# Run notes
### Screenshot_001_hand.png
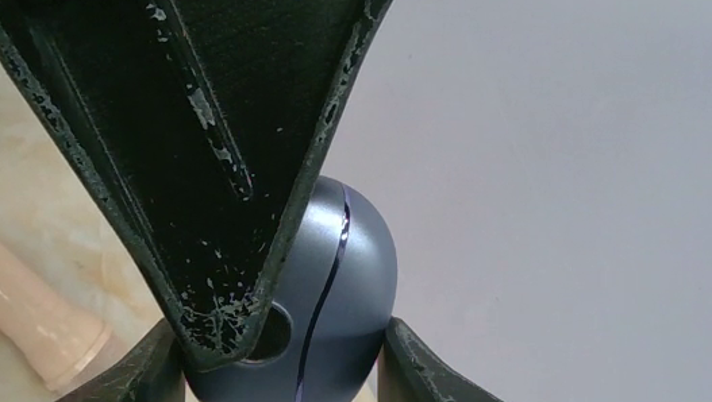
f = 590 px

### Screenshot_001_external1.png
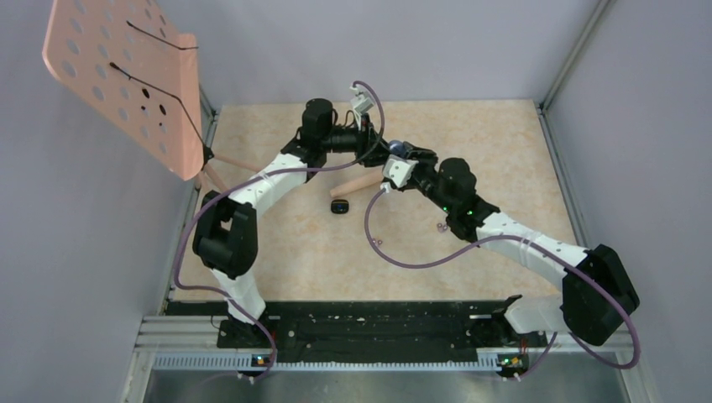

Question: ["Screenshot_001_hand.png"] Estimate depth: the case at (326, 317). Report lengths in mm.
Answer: Around 121 mm.

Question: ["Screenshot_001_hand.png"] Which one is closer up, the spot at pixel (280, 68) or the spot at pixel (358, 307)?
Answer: The spot at pixel (280, 68).

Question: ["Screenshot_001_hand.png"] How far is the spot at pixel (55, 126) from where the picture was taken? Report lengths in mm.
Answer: Around 89 mm.

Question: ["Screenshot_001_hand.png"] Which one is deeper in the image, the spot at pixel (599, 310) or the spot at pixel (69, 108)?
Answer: The spot at pixel (599, 310).

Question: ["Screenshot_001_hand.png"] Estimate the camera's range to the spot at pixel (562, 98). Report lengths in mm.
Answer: Around 498 mm.

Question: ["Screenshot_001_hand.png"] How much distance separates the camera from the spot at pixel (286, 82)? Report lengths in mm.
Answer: Around 95 mm.

